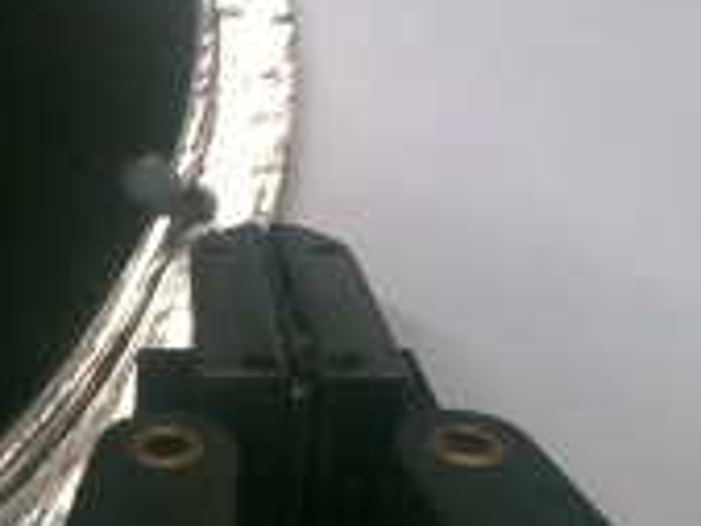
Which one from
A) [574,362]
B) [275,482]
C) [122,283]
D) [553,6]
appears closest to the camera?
[275,482]

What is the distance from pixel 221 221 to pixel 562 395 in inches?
1.90

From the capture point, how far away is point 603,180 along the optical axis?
138 millimetres

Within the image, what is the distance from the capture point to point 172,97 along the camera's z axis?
126 millimetres

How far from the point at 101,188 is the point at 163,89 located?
0.020 meters

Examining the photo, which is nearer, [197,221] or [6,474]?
[6,474]

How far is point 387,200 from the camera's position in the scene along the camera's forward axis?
0.131m

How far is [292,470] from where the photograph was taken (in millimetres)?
77

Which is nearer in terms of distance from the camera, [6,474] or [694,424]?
[6,474]

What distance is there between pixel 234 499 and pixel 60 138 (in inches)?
2.99

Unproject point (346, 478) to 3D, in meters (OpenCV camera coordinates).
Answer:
(-0.001, 0.018, 0.078)

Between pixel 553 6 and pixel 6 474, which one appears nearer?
pixel 6 474

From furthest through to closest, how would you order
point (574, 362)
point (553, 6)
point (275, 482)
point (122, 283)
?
point (553, 6)
point (574, 362)
point (122, 283)
point (275, 482)

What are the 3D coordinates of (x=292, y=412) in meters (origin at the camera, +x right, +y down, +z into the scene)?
(-0.005, 0.013, 0.077)

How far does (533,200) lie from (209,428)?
76 millimetres

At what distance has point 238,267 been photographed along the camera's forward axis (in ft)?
0.310

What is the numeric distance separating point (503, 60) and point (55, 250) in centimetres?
7.8

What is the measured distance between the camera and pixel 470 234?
0.428 feet

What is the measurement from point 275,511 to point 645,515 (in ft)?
0.181

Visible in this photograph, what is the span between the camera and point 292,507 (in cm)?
7.8

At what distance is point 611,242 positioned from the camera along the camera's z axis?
0.133 m

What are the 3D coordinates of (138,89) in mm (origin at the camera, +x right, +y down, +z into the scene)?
(-31, -25, 128)

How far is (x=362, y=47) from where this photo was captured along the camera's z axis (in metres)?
0.145
